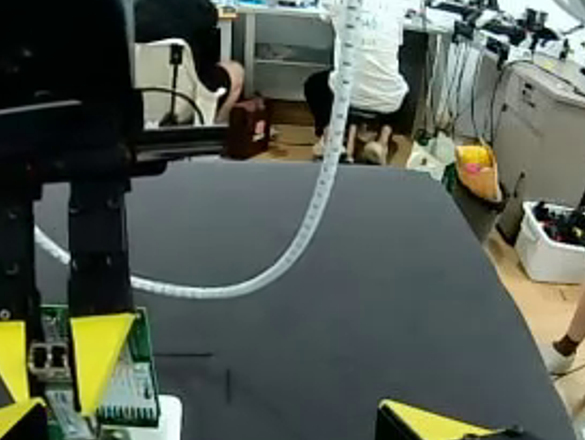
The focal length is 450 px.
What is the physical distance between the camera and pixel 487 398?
0.383 metres

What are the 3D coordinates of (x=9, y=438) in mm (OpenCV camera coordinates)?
(-56, 45, 71)

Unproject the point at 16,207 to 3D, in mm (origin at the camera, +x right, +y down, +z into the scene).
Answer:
(-112, -6, 160)

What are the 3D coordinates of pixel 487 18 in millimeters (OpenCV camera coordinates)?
(927, -911, 1789)

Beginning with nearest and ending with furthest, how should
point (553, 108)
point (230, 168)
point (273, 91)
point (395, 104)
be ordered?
point (230, 168), point (553, 108), point (395, 104), point (273, 91)

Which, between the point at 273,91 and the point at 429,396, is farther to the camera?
the point at 273,91

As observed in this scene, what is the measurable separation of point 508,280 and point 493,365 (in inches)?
59.98

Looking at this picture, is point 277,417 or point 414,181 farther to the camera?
point 414,181

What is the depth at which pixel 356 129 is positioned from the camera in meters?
2.287

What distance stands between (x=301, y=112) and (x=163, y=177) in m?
2.169

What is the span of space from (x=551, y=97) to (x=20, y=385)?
6.481ft

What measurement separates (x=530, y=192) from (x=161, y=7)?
5.674 ft

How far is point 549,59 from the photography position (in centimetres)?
236.1

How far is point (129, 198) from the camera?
0.583 metres

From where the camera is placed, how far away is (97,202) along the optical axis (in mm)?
169

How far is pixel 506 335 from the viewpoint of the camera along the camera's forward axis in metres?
0.451

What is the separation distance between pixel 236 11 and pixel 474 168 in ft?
4.494

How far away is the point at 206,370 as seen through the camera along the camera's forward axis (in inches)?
14.89

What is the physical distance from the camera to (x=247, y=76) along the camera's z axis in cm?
244.9

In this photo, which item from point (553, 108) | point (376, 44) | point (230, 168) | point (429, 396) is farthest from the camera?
point (376, 44)

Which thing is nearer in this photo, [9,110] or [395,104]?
[9,110]

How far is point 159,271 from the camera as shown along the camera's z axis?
47.4cm

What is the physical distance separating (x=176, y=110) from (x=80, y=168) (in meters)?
1.629
